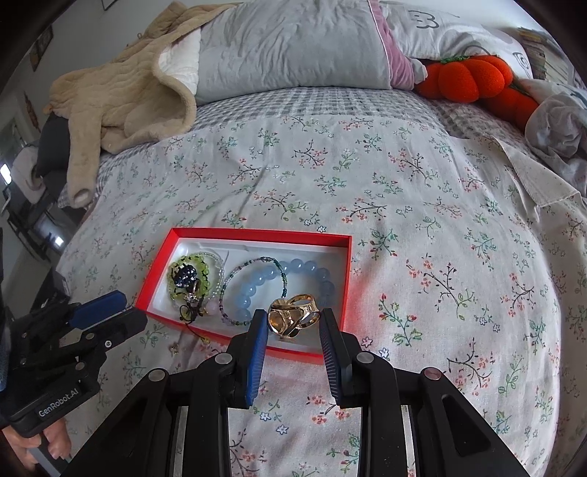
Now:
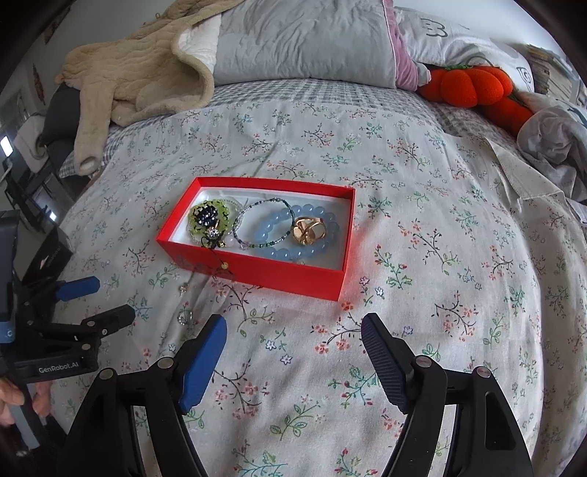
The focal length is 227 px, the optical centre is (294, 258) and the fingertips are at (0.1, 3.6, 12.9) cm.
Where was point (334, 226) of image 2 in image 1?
[327, 287]
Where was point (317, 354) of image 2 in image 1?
[315, 425]
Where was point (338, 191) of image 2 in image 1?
[331, 239]
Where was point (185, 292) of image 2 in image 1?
[176, 353]
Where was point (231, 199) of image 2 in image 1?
[211, 252]
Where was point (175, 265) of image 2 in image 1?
[163, 324]
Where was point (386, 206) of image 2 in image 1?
[391, 241]
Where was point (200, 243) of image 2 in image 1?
[179, 313]
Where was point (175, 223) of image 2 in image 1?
[155, 283]
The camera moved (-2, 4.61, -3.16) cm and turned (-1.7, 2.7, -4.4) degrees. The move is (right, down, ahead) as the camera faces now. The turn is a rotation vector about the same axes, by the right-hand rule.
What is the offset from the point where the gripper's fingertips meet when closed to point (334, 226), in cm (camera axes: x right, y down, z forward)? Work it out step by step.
In image 1: (327, 287)
Lens distortion: small
Corrected for the turn = (327, 287) rotated by (1.7, -2.7, 4.4) degrees = (314, 282)
Shift in y = 282 - 226 = 56 px
Pixels from centre = 282 - 258 = 24 px
Depth = (focal length * move down - pixels from centre * move ahead) / shift = (227 * 4.61 - 24 * (-3.16)) / 56 = (1046.47 - (-75.84)) / 56 = 1122.31 / 56 = 20.0 cm
Right of the camera = (x - centre x) * depth / focal length = (334 - 294) * 20.0 / 227 = 3.5 cm
Down from the camera = (y - centre y) * depth / focal length = (226 - 258) * 20.0 / 227 = -2.8 cm
Offset = (right, down, depth) - fingertips = (3.5, -2.8, 20.0) - (0.1, 3.6, 12.9) = (3.4, -6.4, 7.1) cm
If I closed now, would that point be between the fingertips? no
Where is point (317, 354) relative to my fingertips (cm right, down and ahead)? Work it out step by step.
In image 1: (315, 425)
Lens distortion: too large to triangulate
Depth: about 17.9 cm
Right of the camera: about 2.0 cm
Down from the camera: about 8.2 cm
Offset = (right, down, depth) - fingertips = (2.0, 8.2, 17.9) - (0.1, 3.6, 12.9) = (1.9, 4.6, 5.0) cm
If I closed now, would that point be between the fingertips? no
